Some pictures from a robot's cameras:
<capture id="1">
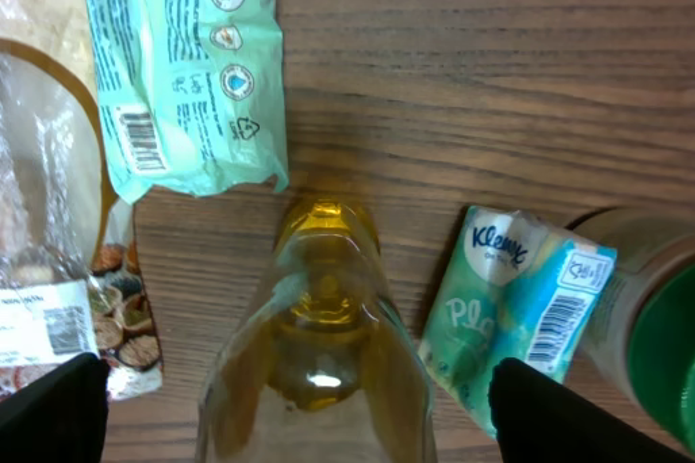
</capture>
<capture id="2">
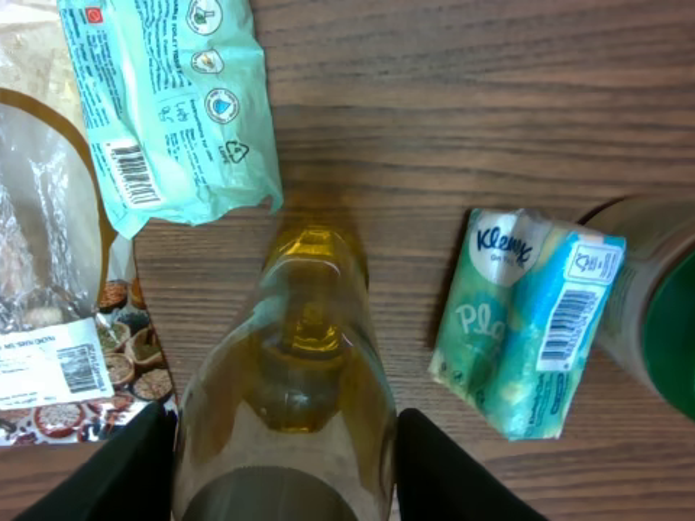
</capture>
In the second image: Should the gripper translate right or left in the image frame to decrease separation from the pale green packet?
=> left
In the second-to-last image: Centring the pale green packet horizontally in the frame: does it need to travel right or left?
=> right
